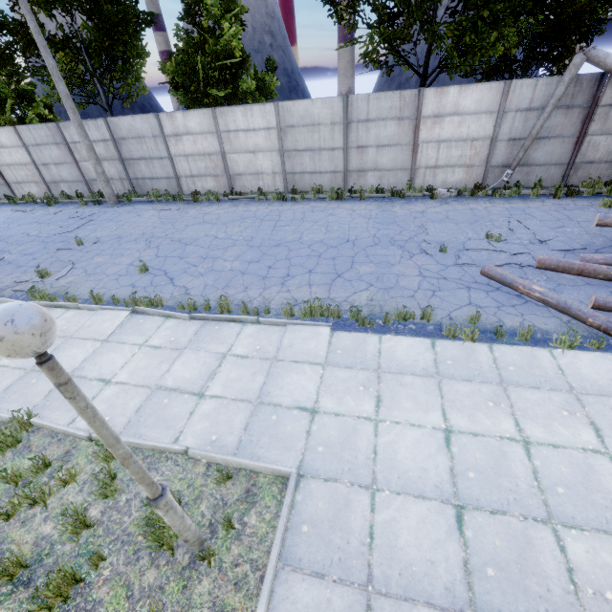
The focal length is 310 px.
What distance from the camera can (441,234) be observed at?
9719 mm

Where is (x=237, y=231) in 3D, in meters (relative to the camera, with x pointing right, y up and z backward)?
(-2.57, 2.78, -11.49)

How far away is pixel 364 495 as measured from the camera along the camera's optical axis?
3893mm

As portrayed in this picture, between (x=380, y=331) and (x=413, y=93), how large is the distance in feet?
34.8

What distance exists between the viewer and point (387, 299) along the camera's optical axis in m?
7.23

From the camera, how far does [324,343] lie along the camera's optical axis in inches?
241

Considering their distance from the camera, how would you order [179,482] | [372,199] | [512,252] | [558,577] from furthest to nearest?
1. [372,199]
2. [512,252]
3. [179,482]
4. [558,577]

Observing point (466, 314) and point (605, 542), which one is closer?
point (605, 542)

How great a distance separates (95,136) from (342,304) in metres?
16.5

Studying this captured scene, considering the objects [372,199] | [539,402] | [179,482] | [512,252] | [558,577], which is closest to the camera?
[558,577]

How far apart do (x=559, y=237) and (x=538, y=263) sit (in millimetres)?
2299

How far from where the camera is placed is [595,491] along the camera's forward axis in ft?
12.2

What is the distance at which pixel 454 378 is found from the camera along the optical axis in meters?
5.25

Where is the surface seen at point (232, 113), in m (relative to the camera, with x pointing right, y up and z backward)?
(-3.21, 8.47, -13.45)

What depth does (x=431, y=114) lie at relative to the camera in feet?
39.3

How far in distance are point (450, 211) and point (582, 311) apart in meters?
6.47

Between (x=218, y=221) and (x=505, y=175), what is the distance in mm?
11678

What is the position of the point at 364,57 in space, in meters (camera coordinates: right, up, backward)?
(2.62, 11.07, -13.65)

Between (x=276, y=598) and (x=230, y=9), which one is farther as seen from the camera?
(x=230, y=9)

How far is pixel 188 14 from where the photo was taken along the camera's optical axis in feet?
42.7

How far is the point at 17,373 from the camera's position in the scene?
6262 millimetres

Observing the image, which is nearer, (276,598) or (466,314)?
(276,598)

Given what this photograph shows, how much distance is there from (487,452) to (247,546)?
3.33 m
